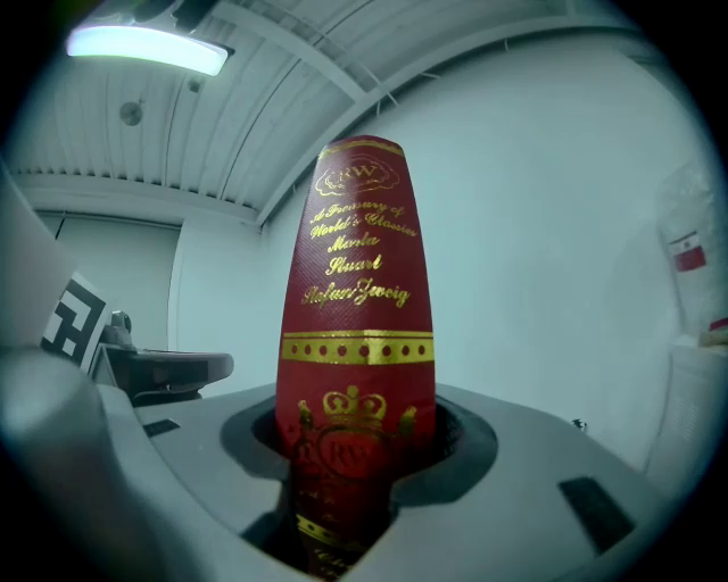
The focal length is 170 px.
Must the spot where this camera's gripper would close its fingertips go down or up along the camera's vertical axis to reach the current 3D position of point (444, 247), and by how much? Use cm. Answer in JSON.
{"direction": "up", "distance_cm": 25.3}

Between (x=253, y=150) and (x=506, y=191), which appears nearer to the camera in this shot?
(x=506, y=191)

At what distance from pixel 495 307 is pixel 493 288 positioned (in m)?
0.074

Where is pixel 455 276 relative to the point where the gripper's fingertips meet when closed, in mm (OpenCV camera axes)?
(390, -118, 563)

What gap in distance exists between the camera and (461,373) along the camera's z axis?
609 millimetres

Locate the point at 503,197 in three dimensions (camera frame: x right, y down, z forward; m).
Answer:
(0.570, -0.390, 0.536)

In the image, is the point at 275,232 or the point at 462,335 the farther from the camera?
the point at 275,232

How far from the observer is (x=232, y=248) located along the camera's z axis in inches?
68.11

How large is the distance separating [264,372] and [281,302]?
0.754 meters

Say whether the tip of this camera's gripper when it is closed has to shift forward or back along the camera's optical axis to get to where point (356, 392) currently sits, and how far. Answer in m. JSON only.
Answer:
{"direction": "back", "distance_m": 0.047}

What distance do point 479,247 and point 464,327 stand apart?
33.2 centimetres

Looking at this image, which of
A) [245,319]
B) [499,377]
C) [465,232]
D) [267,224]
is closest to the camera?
[499,377]

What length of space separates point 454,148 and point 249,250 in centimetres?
223.3

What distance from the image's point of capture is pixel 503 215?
540 millimetres

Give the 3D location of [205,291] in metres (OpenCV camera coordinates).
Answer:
(-1.651, -0.009, 1.417)

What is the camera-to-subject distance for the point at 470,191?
24.66 inches

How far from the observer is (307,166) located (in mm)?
1477

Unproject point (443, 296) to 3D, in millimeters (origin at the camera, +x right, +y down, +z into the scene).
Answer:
(340, 16, 701)

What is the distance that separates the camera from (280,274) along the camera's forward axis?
1700 millimetres

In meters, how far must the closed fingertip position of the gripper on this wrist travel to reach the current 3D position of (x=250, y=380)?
1.978

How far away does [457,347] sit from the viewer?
638 millimetres

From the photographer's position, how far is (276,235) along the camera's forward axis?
72.41 inches

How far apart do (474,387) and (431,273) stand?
1.684ft

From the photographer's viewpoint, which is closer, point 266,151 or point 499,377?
point 499,377

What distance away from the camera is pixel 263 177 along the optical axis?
1545 millimetres

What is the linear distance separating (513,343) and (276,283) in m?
1.951

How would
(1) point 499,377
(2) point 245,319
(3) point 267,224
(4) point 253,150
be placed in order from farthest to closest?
(3) point 267,224, (2) point 245,319, (4) point 253,150, (1) point 499,377
